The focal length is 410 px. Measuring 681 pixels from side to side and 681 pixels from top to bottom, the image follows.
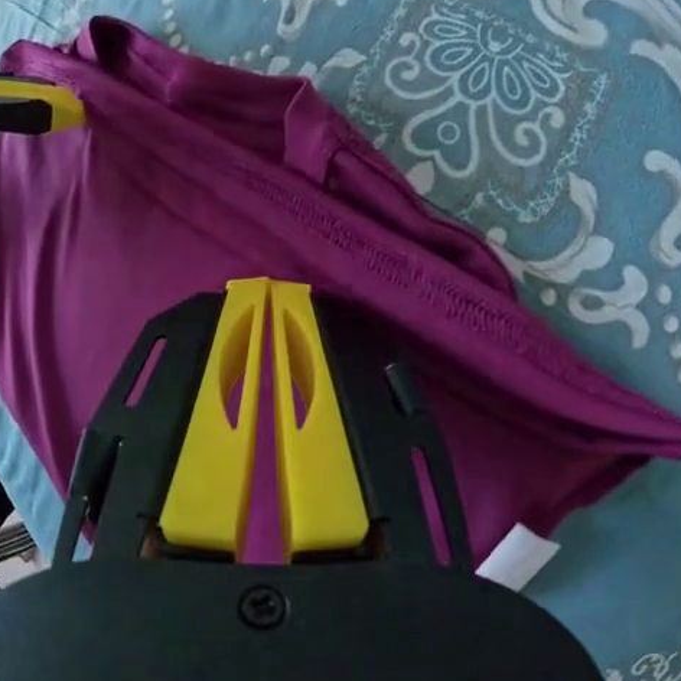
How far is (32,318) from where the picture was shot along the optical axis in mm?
293

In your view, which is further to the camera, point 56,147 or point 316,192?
point 56,147

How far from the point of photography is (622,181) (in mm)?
159

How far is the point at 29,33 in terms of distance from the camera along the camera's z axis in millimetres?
304

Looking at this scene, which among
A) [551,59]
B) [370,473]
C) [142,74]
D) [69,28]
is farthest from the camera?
[69,28]

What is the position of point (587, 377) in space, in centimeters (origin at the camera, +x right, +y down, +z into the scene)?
(10.6, 1.7, 15.8)

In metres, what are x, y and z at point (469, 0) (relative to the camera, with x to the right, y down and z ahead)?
(0.080, -0.179, 0.168)

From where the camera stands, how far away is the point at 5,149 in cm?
29.9

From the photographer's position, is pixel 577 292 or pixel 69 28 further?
pixel 69 28

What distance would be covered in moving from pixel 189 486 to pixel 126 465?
0.041 feet

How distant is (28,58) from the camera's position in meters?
0.254

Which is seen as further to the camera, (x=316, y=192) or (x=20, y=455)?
(x=20, y=455)

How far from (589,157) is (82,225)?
0.341m

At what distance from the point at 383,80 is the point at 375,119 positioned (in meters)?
0.024

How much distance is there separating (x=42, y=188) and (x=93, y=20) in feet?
0.521

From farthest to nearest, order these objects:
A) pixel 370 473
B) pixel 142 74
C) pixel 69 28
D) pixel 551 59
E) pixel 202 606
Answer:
pixel 69 28
pixel 142 74
pixel 551 59
pixel 370 473
pixel 202 606

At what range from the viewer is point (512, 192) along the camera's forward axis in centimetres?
17.9

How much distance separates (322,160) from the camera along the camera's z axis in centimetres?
18.6

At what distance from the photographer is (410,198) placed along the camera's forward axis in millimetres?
179

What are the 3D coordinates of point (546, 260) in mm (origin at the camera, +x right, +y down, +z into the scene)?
(97, -35, 176)

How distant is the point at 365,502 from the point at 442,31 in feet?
0.740

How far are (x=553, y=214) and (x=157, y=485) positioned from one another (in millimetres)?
190

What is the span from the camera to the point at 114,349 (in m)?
0.264
